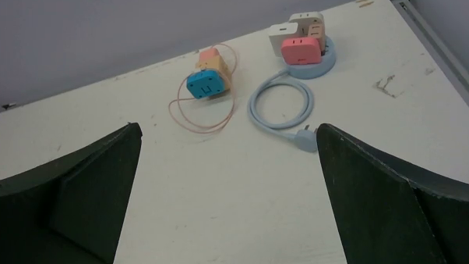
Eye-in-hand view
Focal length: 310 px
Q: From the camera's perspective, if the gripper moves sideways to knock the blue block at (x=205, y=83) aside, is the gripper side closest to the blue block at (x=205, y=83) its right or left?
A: Left.
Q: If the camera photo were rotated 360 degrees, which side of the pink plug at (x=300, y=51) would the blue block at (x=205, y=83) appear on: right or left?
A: Left.
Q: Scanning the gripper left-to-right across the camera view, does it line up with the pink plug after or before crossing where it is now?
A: After.
